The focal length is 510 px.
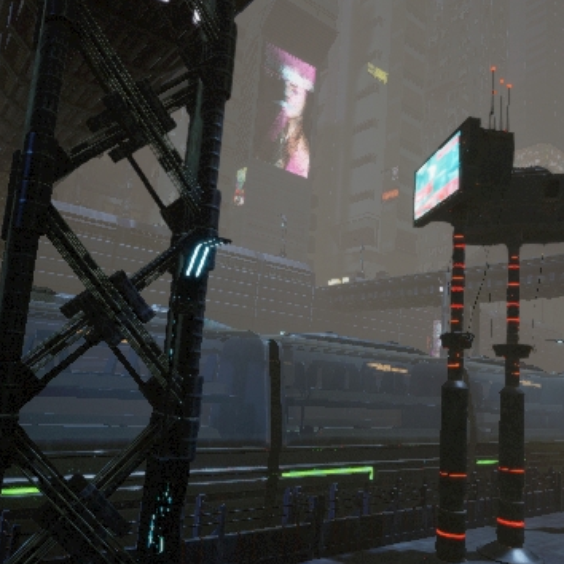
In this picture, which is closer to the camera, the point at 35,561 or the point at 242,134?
the point at 35,561

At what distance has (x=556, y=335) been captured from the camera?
74.6 m

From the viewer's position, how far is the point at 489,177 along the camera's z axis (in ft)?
35.4

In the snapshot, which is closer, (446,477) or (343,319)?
(446,477)

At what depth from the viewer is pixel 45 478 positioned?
636 centimetres

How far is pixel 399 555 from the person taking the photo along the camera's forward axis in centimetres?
1140

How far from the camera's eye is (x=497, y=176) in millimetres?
10832

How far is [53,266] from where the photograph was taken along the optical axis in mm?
32209

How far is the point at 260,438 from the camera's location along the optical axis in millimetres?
12086

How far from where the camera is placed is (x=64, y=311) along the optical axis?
7.54 metres

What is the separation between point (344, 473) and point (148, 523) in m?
7.49

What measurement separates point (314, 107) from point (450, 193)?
55811 millimetres

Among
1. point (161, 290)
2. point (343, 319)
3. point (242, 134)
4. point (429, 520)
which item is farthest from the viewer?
point (242, 134)

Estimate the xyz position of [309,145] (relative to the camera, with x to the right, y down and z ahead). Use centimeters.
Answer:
(354, -1741, 6652)

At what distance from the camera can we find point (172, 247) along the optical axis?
25.9ft

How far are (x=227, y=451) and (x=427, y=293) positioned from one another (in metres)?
29.6

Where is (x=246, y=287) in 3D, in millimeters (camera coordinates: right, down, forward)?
(-2926, 530, 41174)

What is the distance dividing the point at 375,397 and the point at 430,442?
132 inches

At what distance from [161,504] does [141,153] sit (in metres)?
52.6

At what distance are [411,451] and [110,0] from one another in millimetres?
13565

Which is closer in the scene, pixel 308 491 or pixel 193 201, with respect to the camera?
pixel 193 201

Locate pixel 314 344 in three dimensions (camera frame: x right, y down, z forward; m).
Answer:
(2.88, 5.70, 45.36)

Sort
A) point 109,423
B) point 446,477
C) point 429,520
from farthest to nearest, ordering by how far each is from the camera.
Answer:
1. point 429,520
2. point 109,423
3. point 446,477
